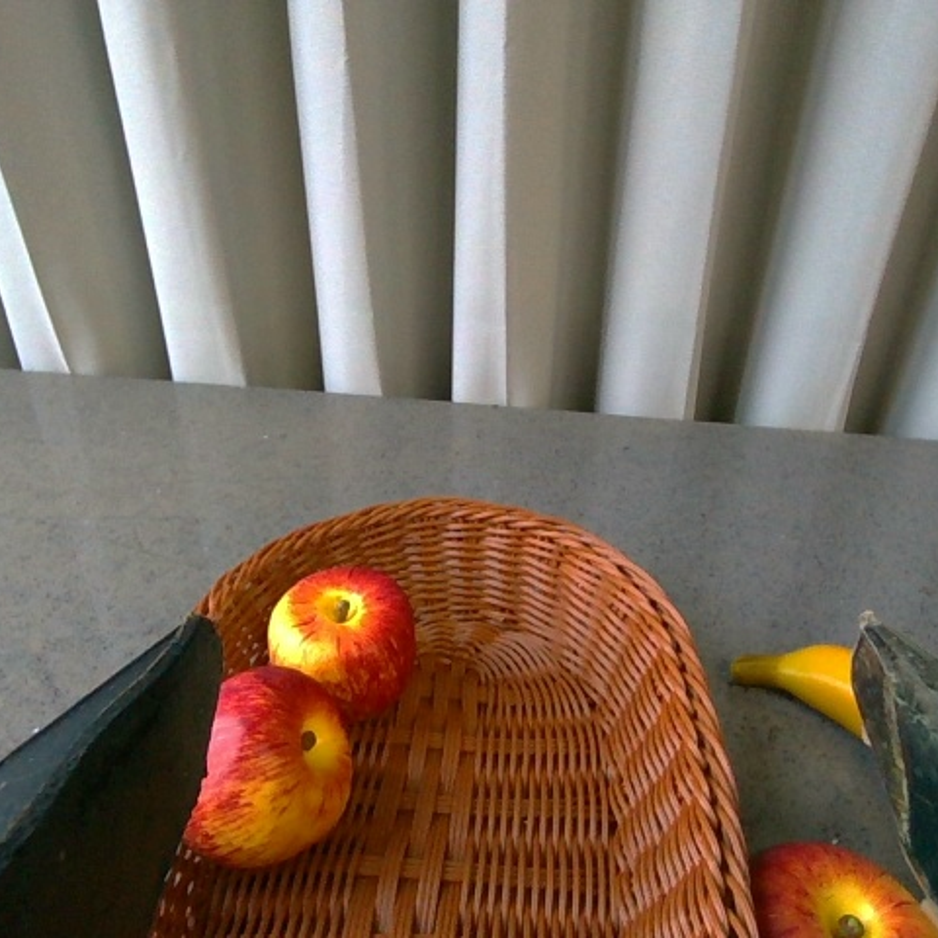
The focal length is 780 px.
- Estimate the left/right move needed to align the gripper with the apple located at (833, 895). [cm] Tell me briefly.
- 11.8 cm right, roughly.
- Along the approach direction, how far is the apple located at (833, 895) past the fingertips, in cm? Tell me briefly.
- Approx. 7.8 cm.
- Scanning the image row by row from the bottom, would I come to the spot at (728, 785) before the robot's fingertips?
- Yes.
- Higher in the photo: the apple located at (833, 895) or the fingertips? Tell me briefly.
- The fingertips are higher in the photo.
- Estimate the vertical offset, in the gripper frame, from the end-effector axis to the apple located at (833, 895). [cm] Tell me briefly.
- Looks like 18.2 cm down.
